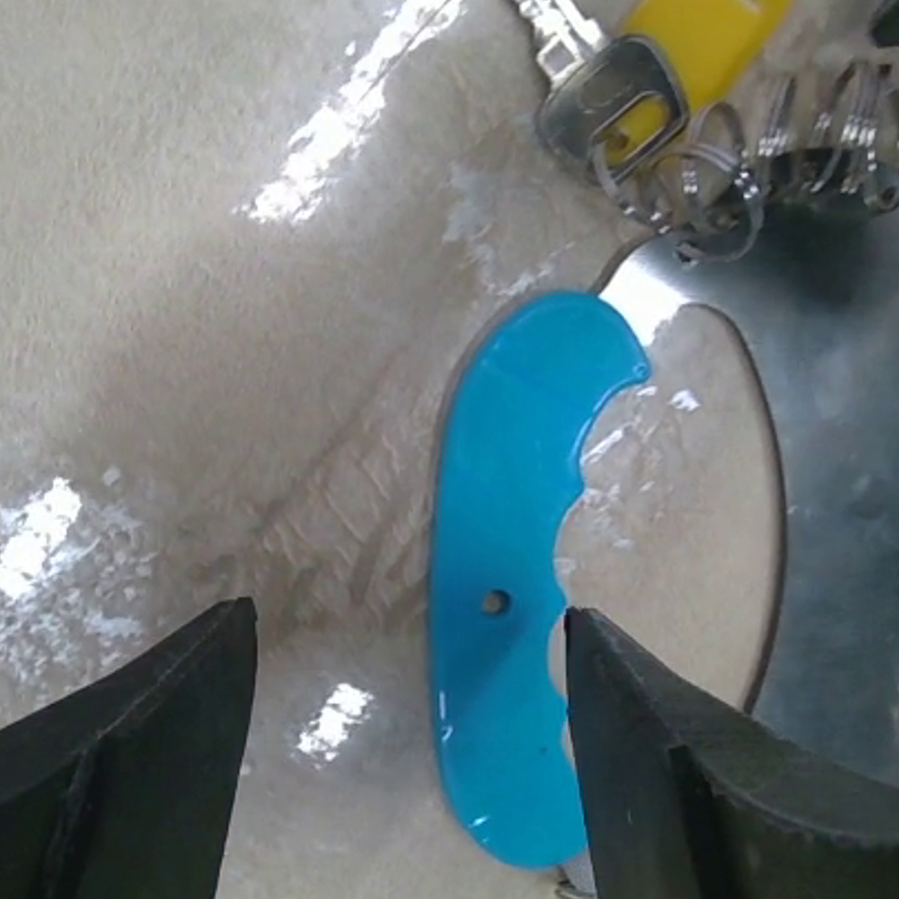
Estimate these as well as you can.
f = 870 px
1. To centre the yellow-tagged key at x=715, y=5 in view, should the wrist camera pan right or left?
Right
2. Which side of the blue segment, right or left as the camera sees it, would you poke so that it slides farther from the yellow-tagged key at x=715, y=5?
Right
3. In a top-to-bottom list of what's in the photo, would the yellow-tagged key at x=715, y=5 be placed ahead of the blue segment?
Yes
